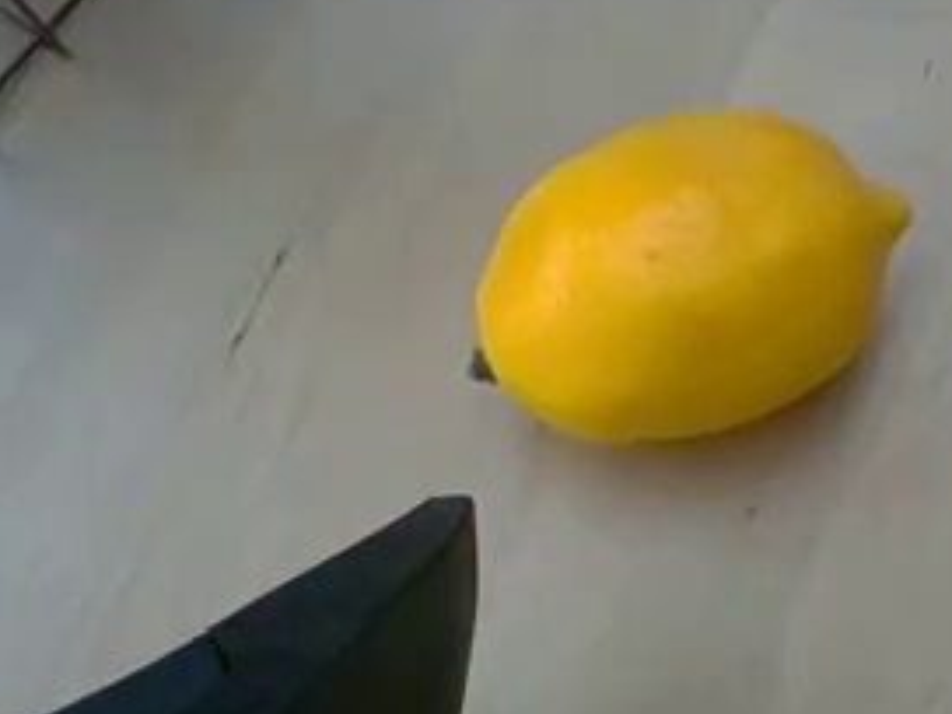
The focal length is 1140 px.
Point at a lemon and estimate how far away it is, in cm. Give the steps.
Location: (687, 264)
Endpoints: (510, 219), (867, 342)
Apparent span = sqrt((867 - 510)^2 + (342 - 219)^2) = 378 px
Real span: about 6.0 cm
Depth = focal length * real span / apparent span = 1140 * 6.0 / 378 = 18.1 cm
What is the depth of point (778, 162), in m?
0.174
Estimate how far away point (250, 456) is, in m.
0.210
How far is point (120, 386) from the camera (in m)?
0.217
